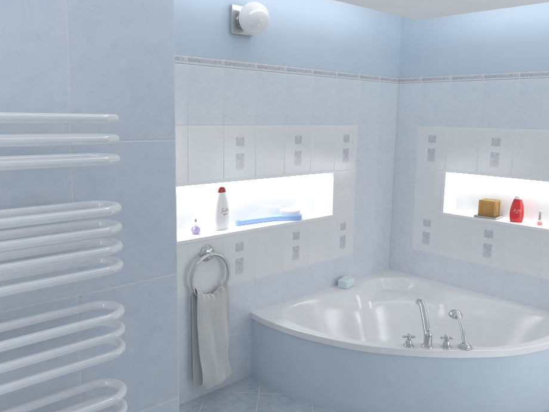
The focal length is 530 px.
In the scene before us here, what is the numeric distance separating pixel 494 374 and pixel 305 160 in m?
1.76

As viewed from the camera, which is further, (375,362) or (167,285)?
(375,362)

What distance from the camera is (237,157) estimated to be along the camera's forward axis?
323 cm

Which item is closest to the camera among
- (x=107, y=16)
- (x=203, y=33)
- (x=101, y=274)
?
(x=101, y=274)

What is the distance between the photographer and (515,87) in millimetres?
3581

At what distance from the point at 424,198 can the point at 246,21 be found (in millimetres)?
2079

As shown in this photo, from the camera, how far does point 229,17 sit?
305cm

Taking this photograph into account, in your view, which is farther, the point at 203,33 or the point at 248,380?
the point at 248,380

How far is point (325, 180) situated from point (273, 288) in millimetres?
905

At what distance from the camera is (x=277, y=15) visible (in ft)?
10.8

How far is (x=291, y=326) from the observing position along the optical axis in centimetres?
326

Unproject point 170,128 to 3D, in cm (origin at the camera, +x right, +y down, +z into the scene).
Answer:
(-25, -18, 126)

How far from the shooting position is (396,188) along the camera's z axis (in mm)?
4382

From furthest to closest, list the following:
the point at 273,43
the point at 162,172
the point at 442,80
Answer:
1. the point at 442,80
2. the point at 273,43
3. the point at 162,172

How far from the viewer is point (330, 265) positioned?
3.98m

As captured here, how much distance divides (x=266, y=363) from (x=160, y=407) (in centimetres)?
215

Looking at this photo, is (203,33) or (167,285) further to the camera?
(203,33)

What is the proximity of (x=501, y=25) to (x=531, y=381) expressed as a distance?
7.62ft

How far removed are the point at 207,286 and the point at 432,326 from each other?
176 cm

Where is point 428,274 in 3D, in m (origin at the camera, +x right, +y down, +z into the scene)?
(1.24, 0.55, 4.24)

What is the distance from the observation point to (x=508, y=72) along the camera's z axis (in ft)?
11.8

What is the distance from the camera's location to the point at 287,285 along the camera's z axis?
3692mm

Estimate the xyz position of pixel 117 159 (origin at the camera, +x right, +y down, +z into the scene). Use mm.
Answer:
(-310, -93, 1044)
